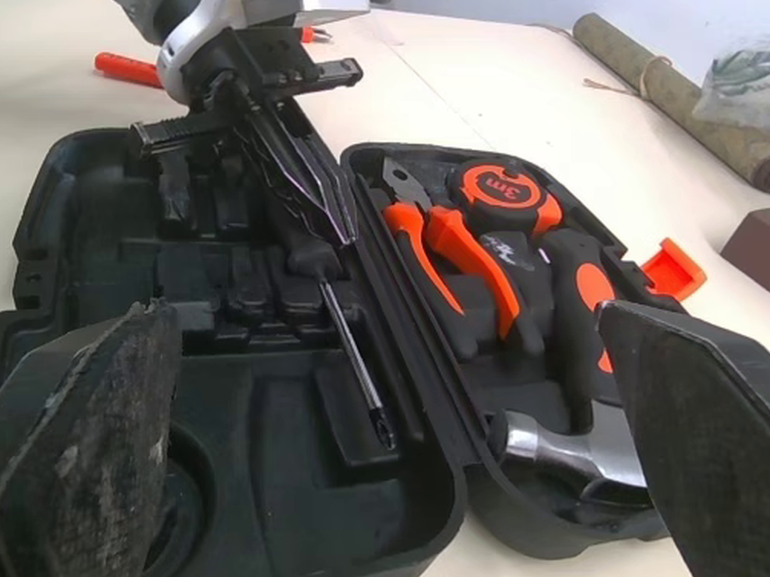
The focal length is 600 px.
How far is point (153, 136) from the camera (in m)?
0.268
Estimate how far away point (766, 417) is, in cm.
6.1
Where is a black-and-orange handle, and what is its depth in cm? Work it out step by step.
Position in the image: (496, 195)
Endpoints: (451, 195), (556, 201)
Size in pixels = sqrt((556 - 451)^2 + (201 - 195)^2) = 105 px
Physical size ≈ 6.3 cm
Depth = focal length * physical size / size in pixels = 600 * 6.3 / 105 = 36.0 cm
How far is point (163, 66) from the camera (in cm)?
27.3
